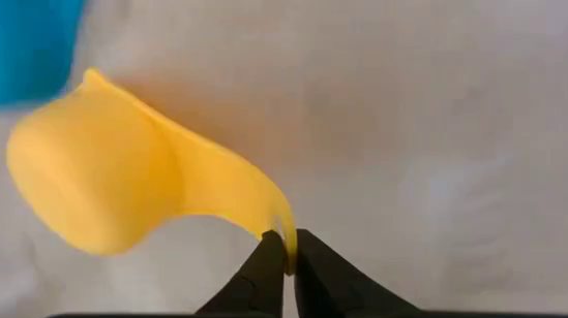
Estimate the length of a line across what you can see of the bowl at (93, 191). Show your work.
Real size ≈ 5.6 cm
Edge pixels: (121, 252), (193, 132)
Size in pixels = sqrt((193 - 121)^2 + (252 - 132)^2) = 140 px
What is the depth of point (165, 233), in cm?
18.0
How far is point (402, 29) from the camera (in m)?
0.112
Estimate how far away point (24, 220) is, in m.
0.207
